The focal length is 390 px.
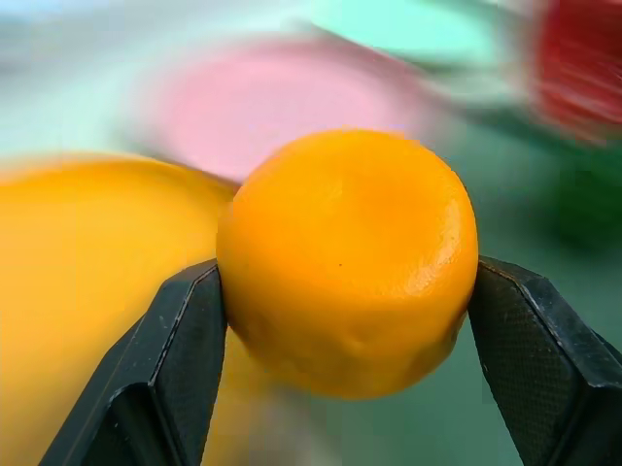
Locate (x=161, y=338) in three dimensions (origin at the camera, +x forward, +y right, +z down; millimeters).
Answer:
(64, -25, 17)

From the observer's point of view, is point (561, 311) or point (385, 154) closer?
point (561, 311)

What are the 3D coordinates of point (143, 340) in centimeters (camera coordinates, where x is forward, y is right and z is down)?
(6.4, -2.8, 1.8)

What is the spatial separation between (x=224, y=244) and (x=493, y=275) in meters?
0.060

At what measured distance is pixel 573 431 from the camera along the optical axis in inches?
2.37

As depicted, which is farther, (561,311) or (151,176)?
(151,176)

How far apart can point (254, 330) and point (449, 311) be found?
0.137 ft

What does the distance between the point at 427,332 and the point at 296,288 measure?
0.028 meters

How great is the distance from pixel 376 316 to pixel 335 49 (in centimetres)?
28.1

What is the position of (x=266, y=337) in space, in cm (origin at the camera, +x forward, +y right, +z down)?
(8.3, -1.0, 2.2)

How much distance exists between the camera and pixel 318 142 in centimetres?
9.5

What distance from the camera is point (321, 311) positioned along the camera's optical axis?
0.243 feet

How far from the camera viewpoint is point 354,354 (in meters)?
0.076

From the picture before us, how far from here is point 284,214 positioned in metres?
0.082

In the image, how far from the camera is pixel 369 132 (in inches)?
3.85

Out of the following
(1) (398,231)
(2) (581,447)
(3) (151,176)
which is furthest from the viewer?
(3) (151,176)

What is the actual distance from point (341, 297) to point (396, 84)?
25.8 cm

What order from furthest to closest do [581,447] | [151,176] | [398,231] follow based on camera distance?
1. [151,176]
2. [398,231]
3. [581,447]

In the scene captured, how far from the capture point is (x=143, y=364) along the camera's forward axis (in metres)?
0.060

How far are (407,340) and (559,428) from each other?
0.092 ft

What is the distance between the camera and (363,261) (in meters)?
0.077

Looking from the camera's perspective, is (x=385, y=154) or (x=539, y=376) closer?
(x=539, y=376)

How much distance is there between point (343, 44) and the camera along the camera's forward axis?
0.303m
